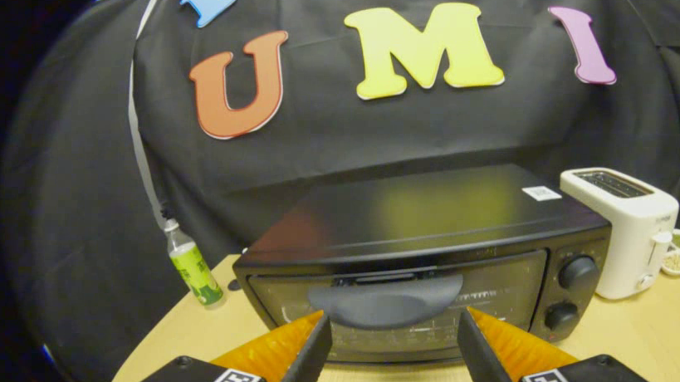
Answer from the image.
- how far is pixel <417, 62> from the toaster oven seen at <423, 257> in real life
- 54.5 cm
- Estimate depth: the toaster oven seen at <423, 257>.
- 16.7 cm
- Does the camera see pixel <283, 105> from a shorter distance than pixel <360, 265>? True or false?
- false
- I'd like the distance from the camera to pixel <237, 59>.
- 60.0 cm
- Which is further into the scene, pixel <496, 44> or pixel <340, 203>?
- pixel <496, 44>
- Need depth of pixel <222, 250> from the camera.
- 72.9 cm
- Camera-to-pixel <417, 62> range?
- 52.9 cm
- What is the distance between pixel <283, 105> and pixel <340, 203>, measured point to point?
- 40.4 cm
